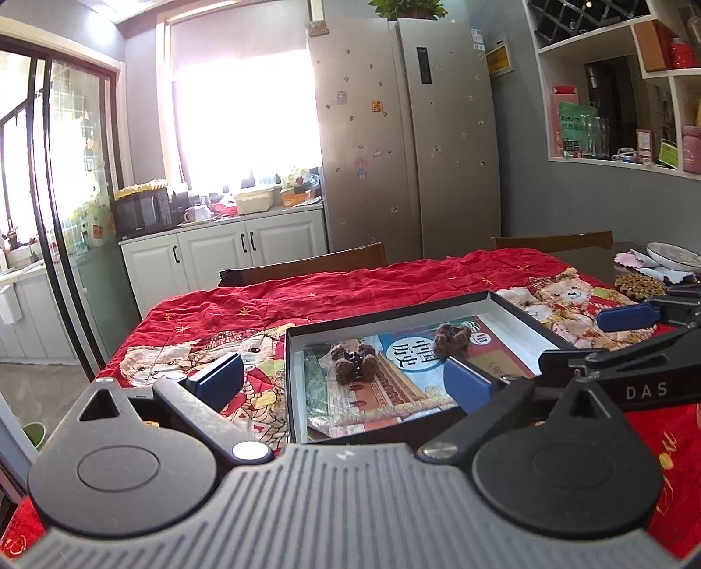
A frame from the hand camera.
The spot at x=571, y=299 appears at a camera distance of 48 cm.
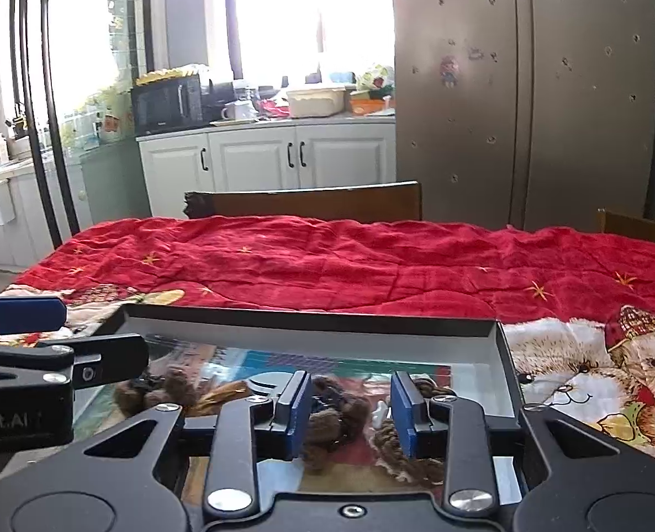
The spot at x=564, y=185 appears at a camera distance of 118 cm.
